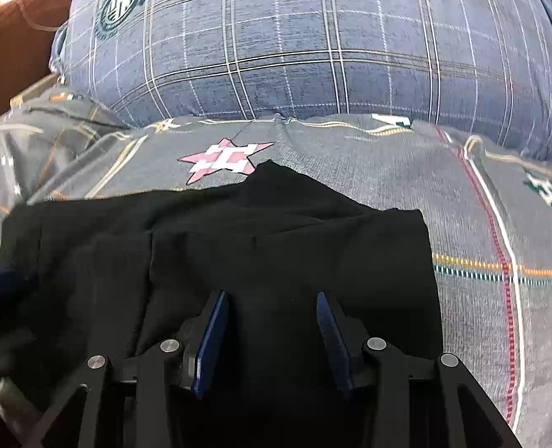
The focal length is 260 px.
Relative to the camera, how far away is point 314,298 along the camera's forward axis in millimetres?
113

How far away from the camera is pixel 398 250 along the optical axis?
0.410 feet

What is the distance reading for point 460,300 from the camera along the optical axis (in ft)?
0.395

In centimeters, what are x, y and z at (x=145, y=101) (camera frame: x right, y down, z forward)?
(-23.2, -22.4, 38.2)

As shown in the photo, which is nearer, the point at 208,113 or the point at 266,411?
the point at 266,411

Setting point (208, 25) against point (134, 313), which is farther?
point (208, 25)

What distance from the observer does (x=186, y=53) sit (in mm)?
331

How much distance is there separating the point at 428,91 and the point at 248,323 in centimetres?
40.1

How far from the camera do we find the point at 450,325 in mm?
112

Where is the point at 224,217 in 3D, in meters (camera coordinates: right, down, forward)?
(-0.031, -0.004, 0.153)

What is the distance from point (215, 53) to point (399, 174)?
32.3 cm

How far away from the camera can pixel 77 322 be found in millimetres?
107

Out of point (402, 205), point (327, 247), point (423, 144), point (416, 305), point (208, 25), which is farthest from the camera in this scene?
point (208, 25)

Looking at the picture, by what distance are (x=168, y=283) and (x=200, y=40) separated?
0.385 m

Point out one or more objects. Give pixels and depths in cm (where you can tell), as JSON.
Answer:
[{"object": "grey patterned bed cover", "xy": [493, 193]}, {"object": "large blue plaid pillow", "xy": [305, 35], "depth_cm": 30.0}]

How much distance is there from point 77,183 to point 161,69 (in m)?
0.238

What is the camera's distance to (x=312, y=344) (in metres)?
0.100

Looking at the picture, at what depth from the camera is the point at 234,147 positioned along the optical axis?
0.877 ft
